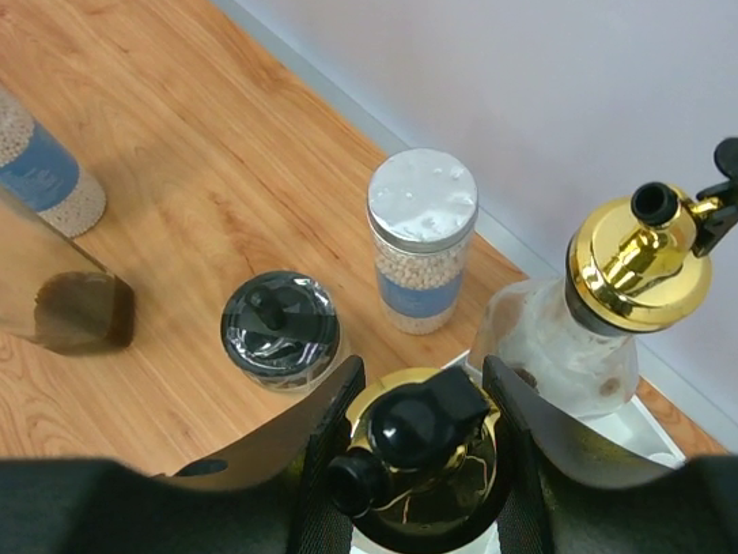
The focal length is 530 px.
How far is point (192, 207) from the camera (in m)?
0.430
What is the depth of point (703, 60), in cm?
22.2
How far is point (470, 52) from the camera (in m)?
0.327
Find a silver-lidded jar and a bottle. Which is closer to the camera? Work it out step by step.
Silver-lidded jar: pixel (422, 188), depth ~ 26.9 cm
Bottle: pixel (639, 270), depth ~ 12.2 cm
Compare the depths: 12.2 < 26.9
Closer: bottle
